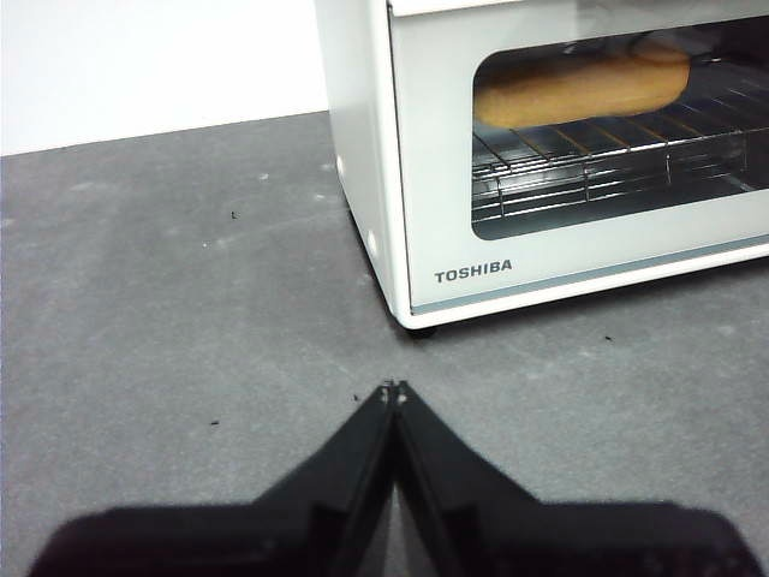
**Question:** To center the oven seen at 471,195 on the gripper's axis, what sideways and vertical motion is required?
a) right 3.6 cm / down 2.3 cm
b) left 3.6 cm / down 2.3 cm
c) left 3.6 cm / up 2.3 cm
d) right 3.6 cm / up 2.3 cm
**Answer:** d) right 3.6 cm / up 2.3 cm

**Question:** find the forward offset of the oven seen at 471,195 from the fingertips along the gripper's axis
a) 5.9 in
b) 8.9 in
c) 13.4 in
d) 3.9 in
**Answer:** a) 5.9 in

